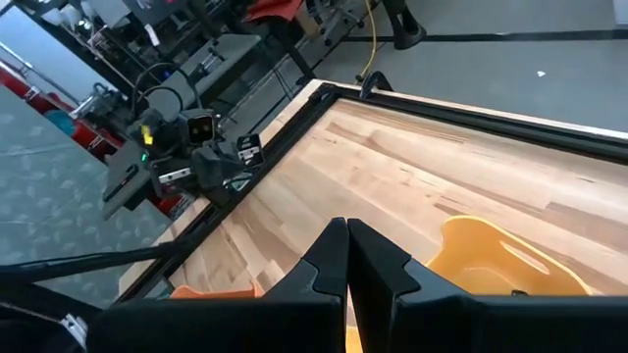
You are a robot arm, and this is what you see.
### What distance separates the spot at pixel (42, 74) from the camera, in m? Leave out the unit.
2.143

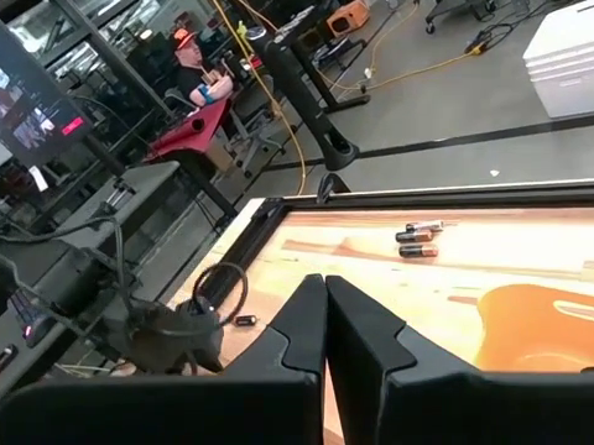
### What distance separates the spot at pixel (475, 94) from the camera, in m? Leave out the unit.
2.408

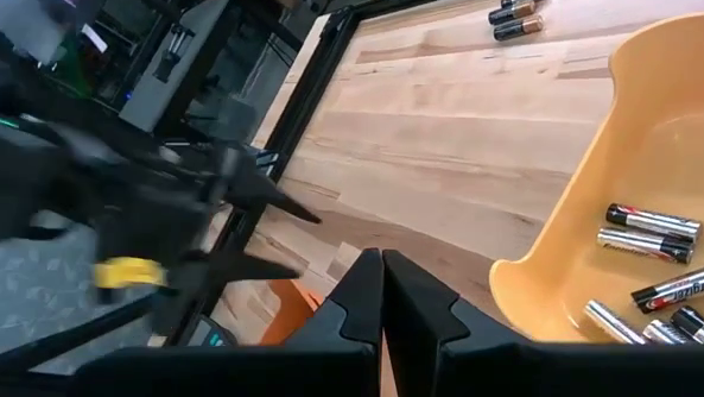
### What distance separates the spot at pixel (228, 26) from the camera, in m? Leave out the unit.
0.962

